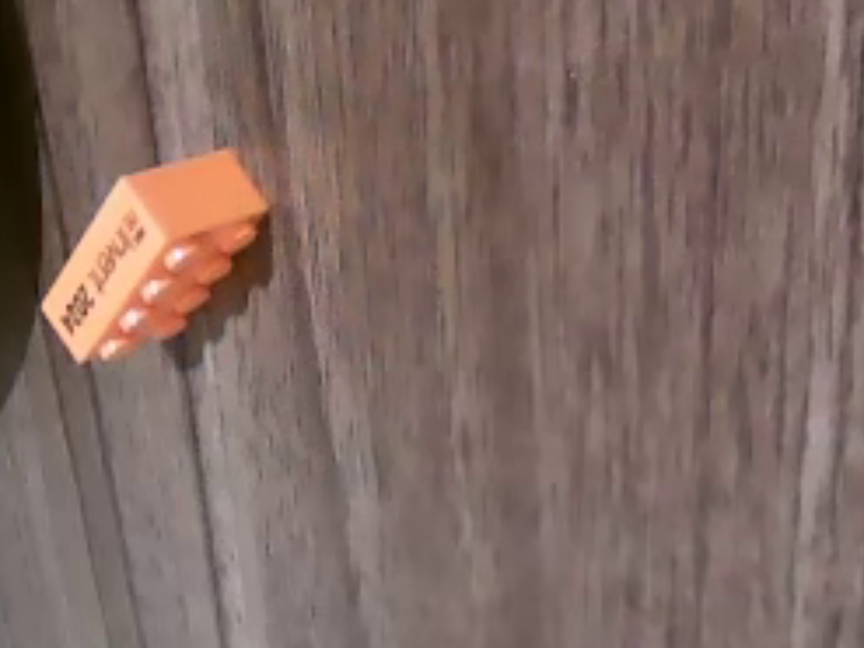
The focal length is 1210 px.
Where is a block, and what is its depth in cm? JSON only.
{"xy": [169, 229], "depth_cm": 15.9}
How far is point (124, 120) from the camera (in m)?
0.186
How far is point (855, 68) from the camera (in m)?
0.115
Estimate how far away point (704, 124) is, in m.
0.126
